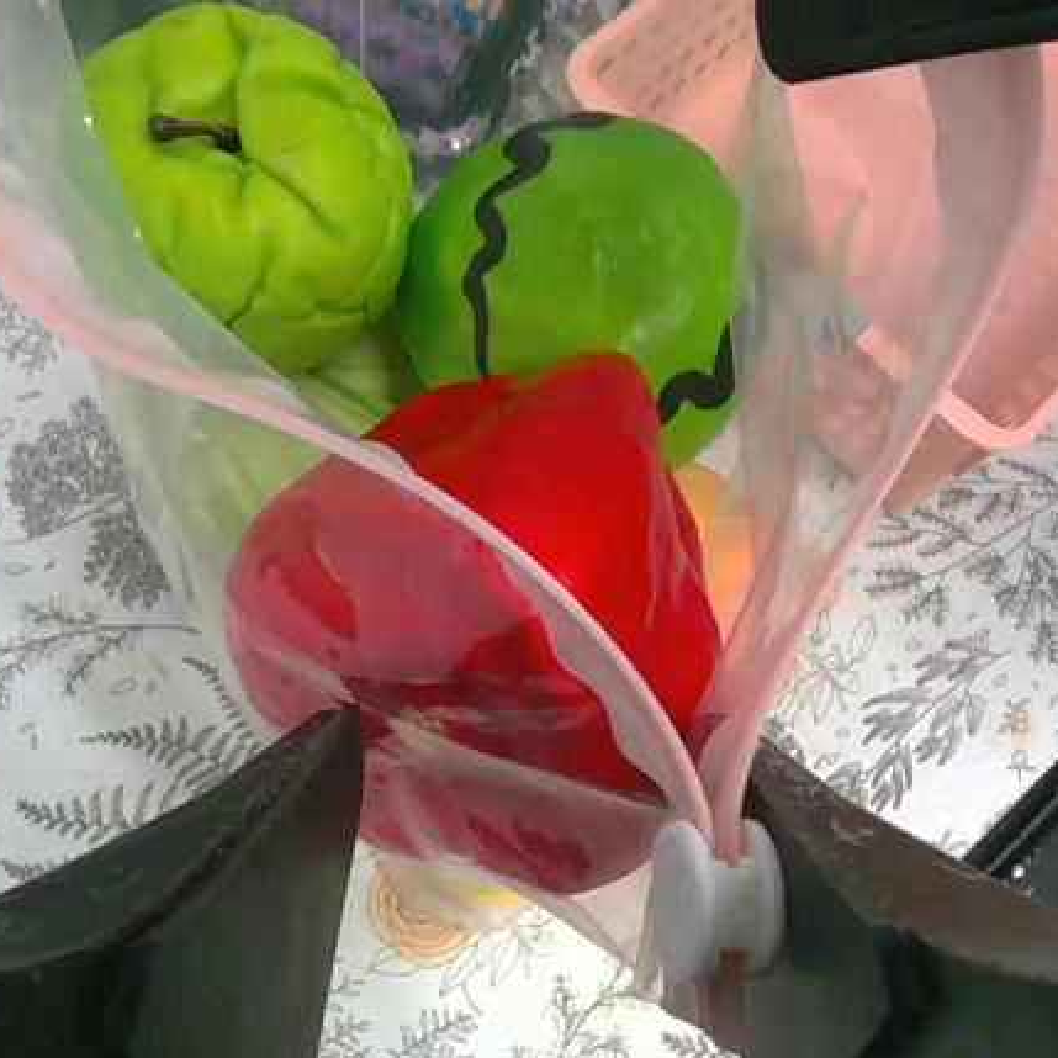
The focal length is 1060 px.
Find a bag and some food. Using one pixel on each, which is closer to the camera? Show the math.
Bag: pixel (519, 642), depth ≈ 13.5 cm
Food: pixel (578, 228), depth ≈ 20.1 cm
Compare the depths: 13.5 < 20.1
Closer to the camera: bag
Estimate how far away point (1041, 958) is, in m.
0.067
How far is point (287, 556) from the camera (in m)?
0.147
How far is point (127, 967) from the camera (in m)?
0.069
